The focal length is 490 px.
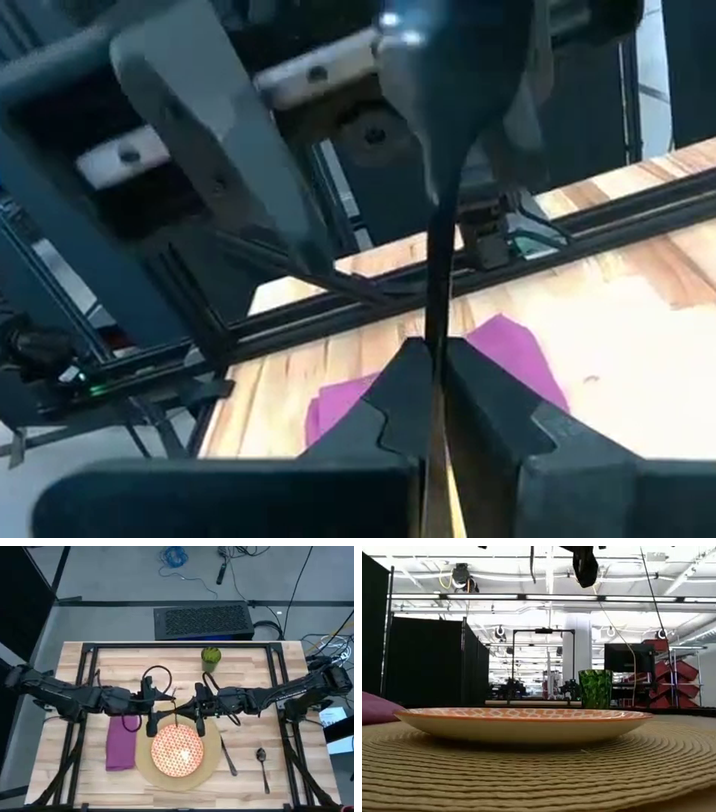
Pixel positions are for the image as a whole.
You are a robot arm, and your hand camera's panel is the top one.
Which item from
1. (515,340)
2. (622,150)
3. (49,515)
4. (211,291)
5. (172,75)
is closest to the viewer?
(49,515)

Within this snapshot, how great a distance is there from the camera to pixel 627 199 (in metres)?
0.58

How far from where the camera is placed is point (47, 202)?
4.031 ft

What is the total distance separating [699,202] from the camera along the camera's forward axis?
20.72 inches

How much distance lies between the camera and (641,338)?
42.0 cm

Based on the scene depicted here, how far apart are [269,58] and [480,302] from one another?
0.45 meters

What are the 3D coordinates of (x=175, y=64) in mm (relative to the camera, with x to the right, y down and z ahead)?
(-44, -50, 120)

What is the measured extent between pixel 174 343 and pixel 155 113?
1.956 ft

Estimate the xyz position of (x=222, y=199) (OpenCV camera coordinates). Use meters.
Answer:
(-0.041, -0.021, 0.148)

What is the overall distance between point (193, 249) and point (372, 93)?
0.48 m

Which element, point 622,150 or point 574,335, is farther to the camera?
point 622,150

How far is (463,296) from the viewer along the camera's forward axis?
0.57 meters

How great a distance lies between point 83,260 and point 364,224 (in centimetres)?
75.6

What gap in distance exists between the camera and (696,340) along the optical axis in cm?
39.6

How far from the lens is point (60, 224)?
1.26 m

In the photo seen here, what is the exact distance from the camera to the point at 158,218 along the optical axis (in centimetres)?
16.6

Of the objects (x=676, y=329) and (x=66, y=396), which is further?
(x=66, y=396)
